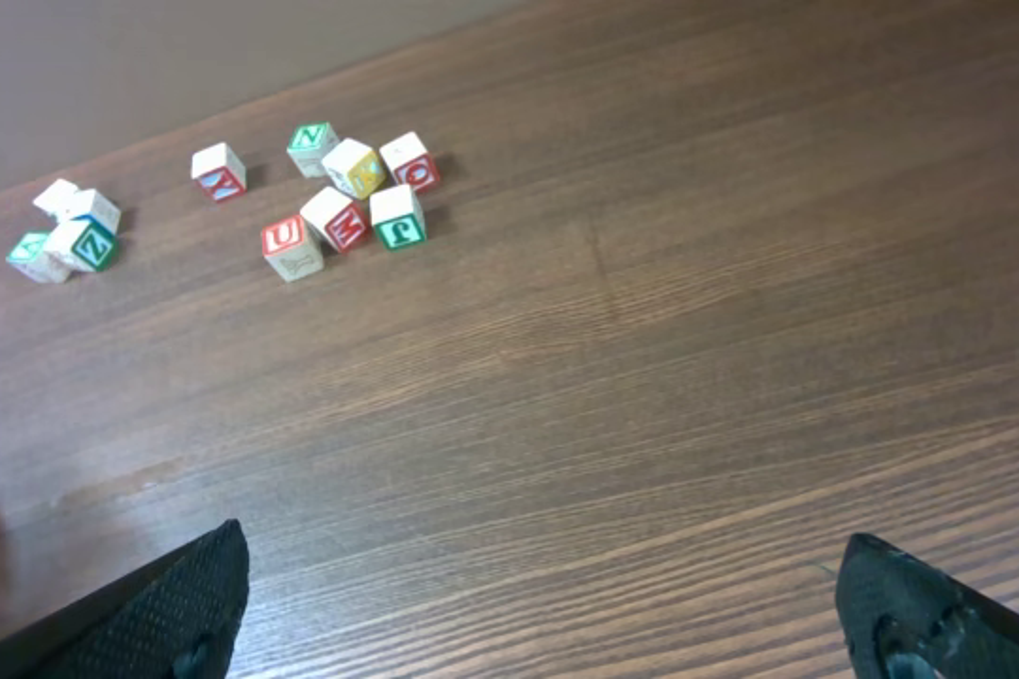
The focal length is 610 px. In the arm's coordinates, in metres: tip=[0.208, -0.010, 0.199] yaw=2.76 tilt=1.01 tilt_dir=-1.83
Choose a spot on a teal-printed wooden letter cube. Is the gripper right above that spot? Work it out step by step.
Teal-printed wooden letter cube: pixel (395, 208)
Where the gripper would land: (631, 670)
Offset right in the picture ≈ -0.143 m
Offset up in the picture ≈ 0.281 m
Picture right, in the arm's axes = (cos(yaw), sin(yaw)) = (cos(2.76), sin(2.76)) = (-0.928, 0.372)
Picture up, in the arm's axes = (-sin(yaw), cos(yaw)) = (-0.372, -0.928)
Move = offset right × picture right + offset up × picture up = -0.143 × (-0.928, 0.372) + 0.281 × (-0.372, -0.928) = (0.028, -0.314) m
Target = tip + move = (0.208, -0.010) + (0.028, -0.314) = (0.236, -0.324) m
Length of the move = √(0.028² + (-0.314)²) = 0.315 m
Lined up (within 0.02 m)? 0.315 ≥ 0.02, so no
